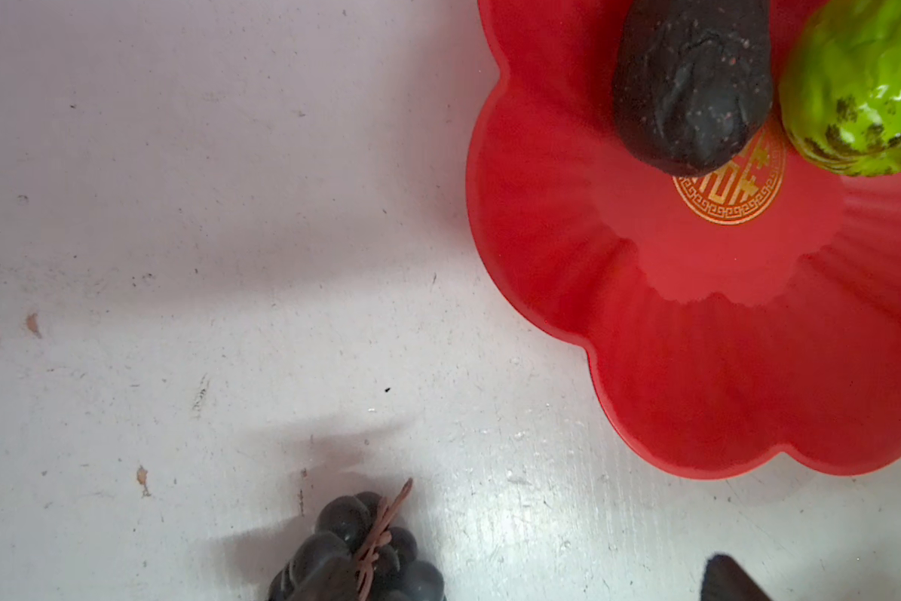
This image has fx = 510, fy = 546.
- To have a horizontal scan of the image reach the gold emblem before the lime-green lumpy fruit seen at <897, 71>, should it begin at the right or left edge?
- left
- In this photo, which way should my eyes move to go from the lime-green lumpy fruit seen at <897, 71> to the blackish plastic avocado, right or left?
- left
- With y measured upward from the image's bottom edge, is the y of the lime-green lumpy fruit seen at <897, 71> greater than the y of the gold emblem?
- yes
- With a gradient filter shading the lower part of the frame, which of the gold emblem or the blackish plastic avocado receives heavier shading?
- the gold emblem
